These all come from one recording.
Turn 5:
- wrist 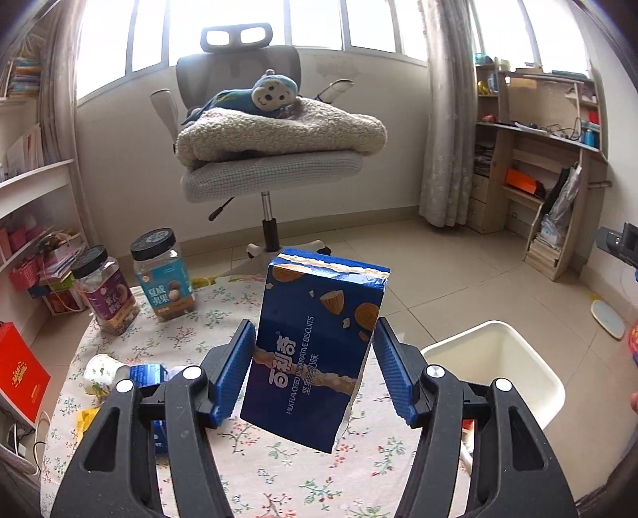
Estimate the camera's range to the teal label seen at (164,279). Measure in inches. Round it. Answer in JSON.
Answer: {"estimate_in": 15}
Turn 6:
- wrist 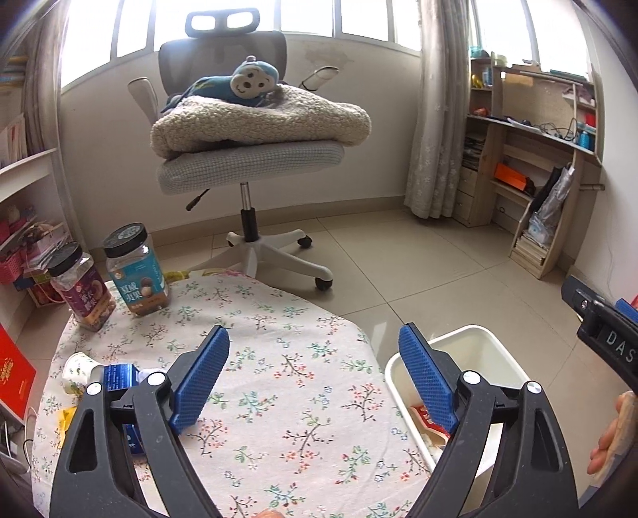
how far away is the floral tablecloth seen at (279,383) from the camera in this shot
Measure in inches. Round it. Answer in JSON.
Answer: {"estimate_in": 12}
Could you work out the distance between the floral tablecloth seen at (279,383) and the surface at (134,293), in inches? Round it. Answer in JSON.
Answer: {"estimate_in": 12}
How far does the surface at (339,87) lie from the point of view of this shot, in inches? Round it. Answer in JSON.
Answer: {"estimate_in": 42}
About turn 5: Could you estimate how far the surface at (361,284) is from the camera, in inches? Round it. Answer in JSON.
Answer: {"estimate_in": 4}
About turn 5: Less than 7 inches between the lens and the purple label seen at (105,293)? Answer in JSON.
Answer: {"estimate": false}
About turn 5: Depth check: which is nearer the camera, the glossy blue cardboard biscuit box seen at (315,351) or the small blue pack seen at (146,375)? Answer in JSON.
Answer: {"estimate": "glossy blue cardboard biscuit box"}
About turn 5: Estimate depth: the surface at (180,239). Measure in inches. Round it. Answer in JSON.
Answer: {"estimate_in": 48}
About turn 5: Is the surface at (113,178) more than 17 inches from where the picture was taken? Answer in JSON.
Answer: {"estimate": true}
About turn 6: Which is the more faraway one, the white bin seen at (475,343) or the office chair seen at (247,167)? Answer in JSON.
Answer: {"estimate": "office chair"}
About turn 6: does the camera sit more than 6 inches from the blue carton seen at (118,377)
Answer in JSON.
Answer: {"estimate": true}
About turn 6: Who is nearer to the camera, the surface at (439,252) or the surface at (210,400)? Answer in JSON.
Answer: {"estimate": "surface at (210,400)"}
